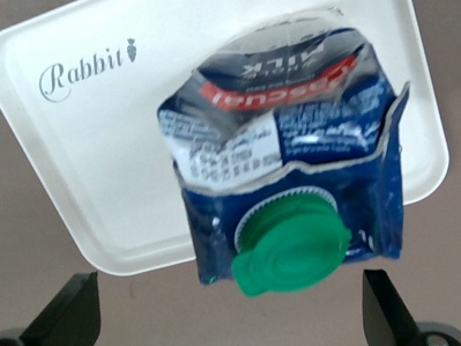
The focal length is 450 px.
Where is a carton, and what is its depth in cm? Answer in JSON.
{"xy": [281, 144], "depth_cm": 11.9}
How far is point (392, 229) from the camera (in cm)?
14.0
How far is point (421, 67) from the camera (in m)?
0.302
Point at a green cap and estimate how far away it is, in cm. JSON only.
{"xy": [290, 252], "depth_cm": 12.0}
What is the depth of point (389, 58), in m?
0.302
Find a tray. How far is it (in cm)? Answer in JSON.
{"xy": [109, 126], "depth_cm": 33.6}
